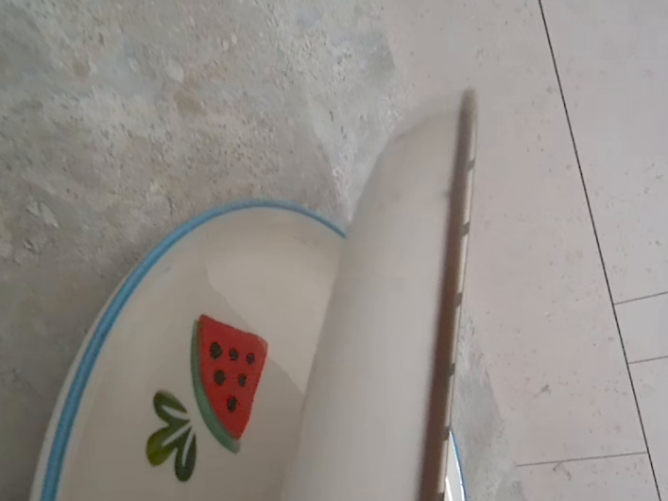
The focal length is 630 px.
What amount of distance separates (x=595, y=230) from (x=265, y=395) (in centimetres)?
27.9

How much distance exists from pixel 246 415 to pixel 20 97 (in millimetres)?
94

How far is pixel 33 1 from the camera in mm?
160

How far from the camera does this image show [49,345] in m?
0.134

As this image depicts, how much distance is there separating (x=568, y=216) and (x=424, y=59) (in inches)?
4.82

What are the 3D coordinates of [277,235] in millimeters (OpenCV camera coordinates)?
(-18, -2, 185)

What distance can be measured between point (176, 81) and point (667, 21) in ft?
0.892

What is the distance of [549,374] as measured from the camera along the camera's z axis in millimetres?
428

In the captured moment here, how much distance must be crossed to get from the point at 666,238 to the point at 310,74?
23.1 centimetres

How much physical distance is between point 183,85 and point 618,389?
337 millimetres

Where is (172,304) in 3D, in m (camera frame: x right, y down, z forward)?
(-0.040, 0.013, 0.152)

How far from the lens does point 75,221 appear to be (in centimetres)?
15.1

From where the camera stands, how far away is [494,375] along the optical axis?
442 mm

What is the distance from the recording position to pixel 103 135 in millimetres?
167

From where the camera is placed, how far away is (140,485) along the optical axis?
0.438 feet

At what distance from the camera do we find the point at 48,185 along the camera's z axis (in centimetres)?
14.7

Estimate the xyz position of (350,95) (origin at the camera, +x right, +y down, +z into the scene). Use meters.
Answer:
(0.005, -0.063, 0.311)

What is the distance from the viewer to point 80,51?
0.554ft
